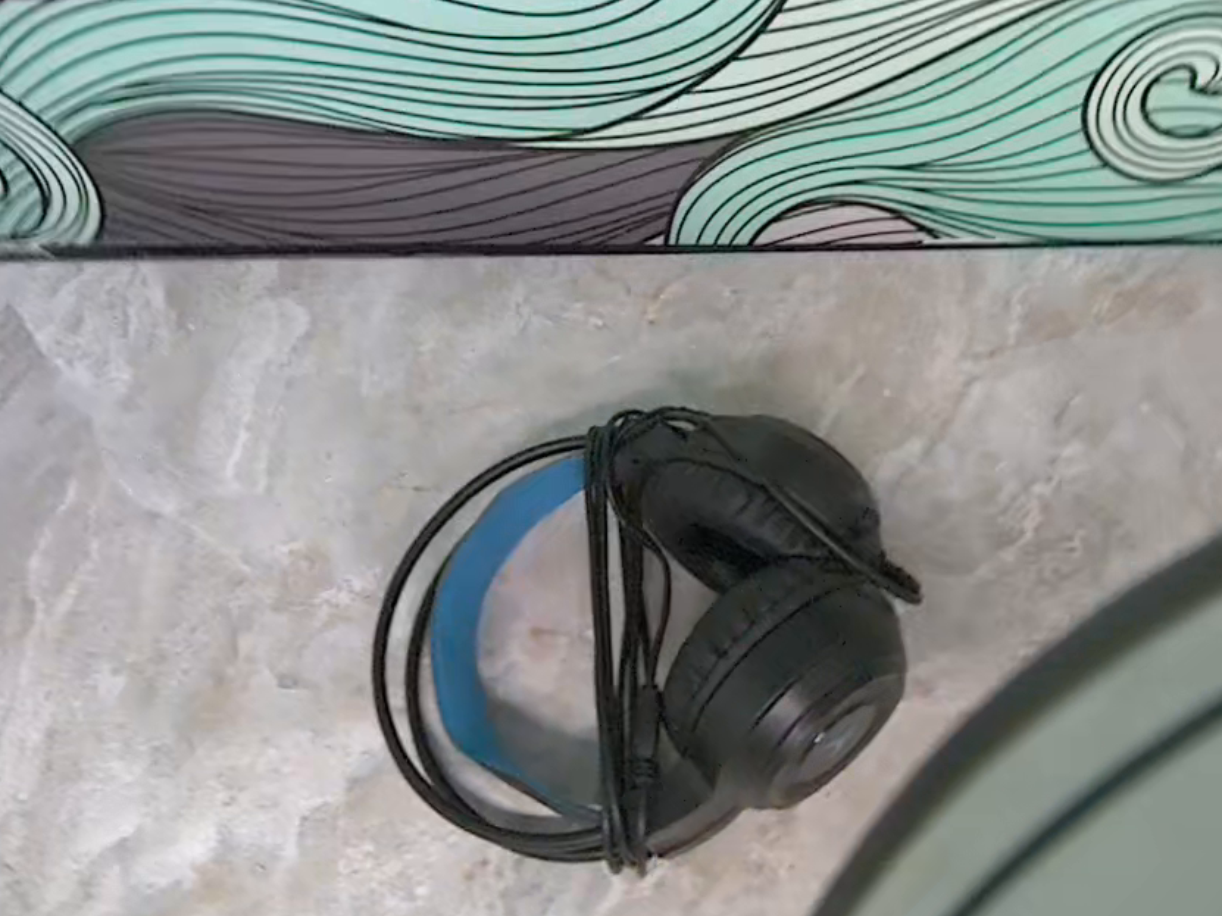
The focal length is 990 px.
Would the robot find the black headphones too wide for its fingers, which open to 100 mm?
Answer:
Yes.
The black headphones is the target. Which way does the blue inner headband have to move in the image to reach it, right or left?
Answer:
right
